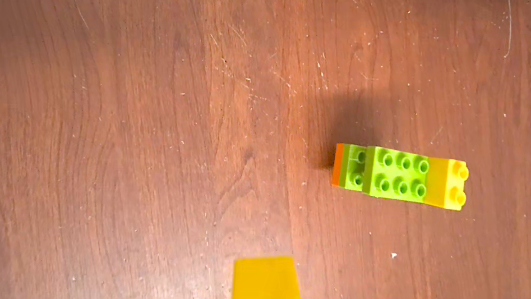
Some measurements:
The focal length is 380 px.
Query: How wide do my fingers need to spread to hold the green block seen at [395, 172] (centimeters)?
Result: ~3 cm
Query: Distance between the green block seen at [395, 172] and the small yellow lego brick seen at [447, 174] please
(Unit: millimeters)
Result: ~35 mm
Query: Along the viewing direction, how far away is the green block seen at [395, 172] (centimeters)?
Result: ~27 cm
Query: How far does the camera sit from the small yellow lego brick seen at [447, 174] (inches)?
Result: ~11 in
